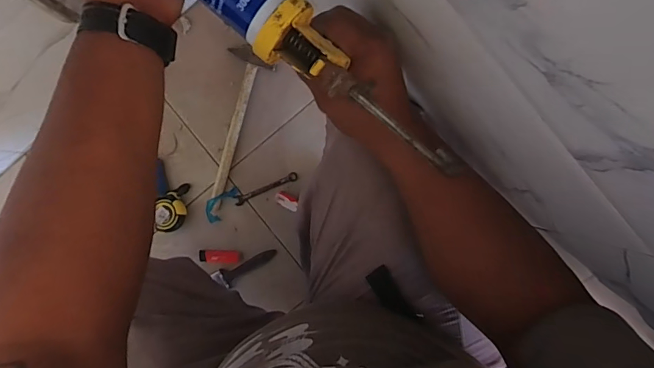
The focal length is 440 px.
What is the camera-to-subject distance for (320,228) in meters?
0.52

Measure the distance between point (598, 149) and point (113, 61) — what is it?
0.999 ft

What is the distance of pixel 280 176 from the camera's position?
88.2 centimetres

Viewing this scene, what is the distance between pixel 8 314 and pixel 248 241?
64.7 centimetres

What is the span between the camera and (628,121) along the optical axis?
20.4 cm

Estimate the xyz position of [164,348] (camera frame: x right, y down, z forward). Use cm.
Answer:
(-18.6, 18.9, 48.8)

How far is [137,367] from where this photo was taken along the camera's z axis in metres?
0.47

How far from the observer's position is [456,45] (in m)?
0.30

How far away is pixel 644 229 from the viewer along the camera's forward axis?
0.26m

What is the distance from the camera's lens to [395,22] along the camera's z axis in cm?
37.1

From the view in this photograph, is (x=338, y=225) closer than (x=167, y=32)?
No

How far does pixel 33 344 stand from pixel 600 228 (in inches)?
14.60

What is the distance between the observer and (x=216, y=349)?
0.52 meters

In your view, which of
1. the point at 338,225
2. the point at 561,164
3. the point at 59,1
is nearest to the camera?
the point at 561,164

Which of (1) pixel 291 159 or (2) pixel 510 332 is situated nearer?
(2) pixel 510 332

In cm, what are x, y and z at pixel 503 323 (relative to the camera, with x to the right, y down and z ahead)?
(16.6, 13.1, 41.6)

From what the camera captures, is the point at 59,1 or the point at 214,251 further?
the point at 214,251

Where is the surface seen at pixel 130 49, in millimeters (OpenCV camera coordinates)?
(-138, -94, 302)

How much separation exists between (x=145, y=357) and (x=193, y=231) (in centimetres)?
42.8

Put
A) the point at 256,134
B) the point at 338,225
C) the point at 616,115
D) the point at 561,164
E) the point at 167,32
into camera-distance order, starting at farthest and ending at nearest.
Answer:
the point at 256,134, the point at 338,225, the point at 167,32, the point at 561,164, the point at 616,115

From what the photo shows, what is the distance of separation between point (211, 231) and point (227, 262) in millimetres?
71

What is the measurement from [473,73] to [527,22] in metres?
0.09

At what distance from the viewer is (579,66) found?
20.8 cm
